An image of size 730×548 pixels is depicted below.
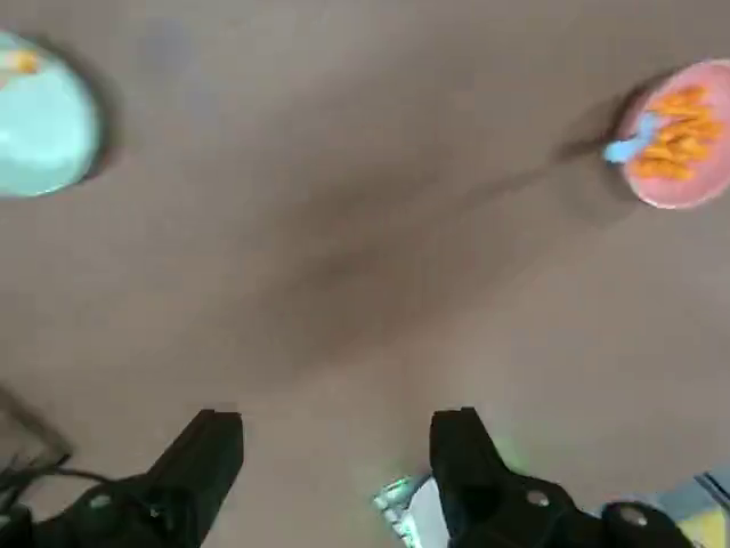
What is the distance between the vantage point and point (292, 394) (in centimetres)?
54.8

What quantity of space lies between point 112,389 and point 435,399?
394 millimetres

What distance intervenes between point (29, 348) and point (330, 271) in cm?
33.4

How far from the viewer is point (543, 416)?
631 mm

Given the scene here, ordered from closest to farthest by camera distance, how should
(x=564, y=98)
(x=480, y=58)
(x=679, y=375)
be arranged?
(x=480, y=58)
(x=564, y=98)
(x=679, y=375)

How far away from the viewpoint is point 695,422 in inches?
27.05

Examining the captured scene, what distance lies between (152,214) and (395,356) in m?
0.313

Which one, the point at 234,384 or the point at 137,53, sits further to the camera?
the point at 234,384

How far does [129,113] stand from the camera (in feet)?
1.258

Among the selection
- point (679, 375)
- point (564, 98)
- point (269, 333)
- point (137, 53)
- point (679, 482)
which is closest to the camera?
point (137, 53)

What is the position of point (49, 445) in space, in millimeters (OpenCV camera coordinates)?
(-387, 203, 531)

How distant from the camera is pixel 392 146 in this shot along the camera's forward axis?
0.429 m

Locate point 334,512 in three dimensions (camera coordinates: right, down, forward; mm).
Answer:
(-51, 350, 659)

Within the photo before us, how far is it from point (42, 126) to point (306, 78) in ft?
0.756

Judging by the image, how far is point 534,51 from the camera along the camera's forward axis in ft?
1.340

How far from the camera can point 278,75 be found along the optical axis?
38.7cm

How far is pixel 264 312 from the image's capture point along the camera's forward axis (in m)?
0.491

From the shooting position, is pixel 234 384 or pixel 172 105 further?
pixel 234 384

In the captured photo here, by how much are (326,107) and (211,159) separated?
0.385 ft

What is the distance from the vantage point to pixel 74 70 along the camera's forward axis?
36.3 cm

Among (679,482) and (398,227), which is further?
(679,482)

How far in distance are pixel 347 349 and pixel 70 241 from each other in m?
0.309

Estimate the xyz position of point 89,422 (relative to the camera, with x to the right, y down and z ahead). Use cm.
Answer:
(-33.4, 17.3, 52.4)
